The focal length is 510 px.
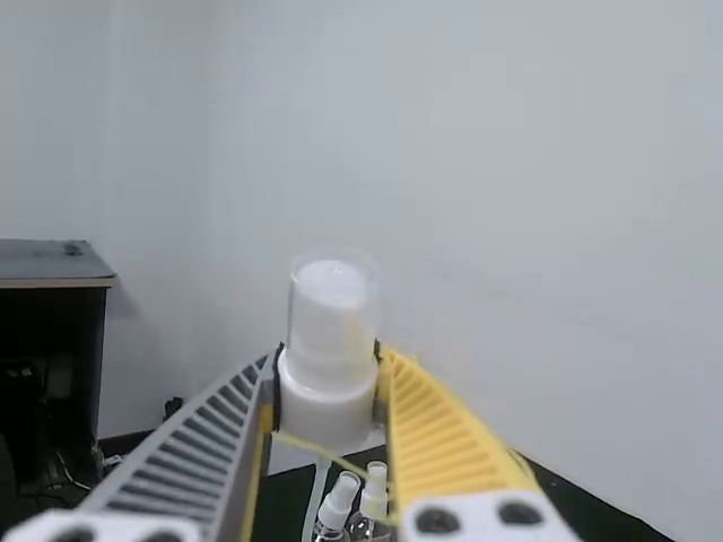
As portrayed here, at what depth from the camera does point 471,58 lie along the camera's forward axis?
0.70m

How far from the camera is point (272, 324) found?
1.13 m

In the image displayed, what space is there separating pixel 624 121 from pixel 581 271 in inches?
7.09

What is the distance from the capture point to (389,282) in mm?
866

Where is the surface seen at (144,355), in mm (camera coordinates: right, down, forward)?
(-559, 250, 1403)

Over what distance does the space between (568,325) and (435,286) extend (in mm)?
208

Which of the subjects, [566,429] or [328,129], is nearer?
[566,429]

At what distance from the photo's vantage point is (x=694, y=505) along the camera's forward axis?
1.887 feet

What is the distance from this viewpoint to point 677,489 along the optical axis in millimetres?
587

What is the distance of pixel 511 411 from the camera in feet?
2.38

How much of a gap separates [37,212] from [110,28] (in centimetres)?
46.5

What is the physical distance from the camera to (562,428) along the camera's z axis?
0.68 meters

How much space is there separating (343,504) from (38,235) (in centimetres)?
117.7

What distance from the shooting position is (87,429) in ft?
4.54

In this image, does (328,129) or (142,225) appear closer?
(328,129)

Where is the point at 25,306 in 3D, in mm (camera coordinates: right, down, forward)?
(-779, 104, 1240)

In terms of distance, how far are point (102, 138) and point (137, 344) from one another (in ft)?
1.78

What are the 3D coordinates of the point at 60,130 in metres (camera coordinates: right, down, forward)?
(-0.669, -0.309, 1.193)

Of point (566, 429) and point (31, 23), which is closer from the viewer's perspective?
point (566, 429)

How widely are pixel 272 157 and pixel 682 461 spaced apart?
838 mm

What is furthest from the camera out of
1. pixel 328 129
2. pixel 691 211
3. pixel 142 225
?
pixel 142 225

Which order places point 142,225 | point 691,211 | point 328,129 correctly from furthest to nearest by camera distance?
point 142,225
point 328,129
point 691,211

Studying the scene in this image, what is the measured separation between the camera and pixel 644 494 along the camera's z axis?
61.2 cm
